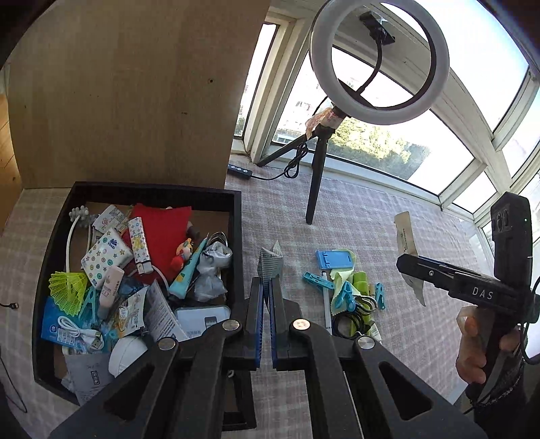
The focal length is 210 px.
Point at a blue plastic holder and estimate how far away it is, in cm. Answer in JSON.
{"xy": [310, 278], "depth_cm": 33.0}
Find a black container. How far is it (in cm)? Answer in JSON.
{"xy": [122, 194], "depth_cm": 28.6}
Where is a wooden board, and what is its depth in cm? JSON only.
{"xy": [122, 90], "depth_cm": 20.2}
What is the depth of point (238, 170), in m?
0.413
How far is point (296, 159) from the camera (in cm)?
37.1
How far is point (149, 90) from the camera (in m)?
0.217
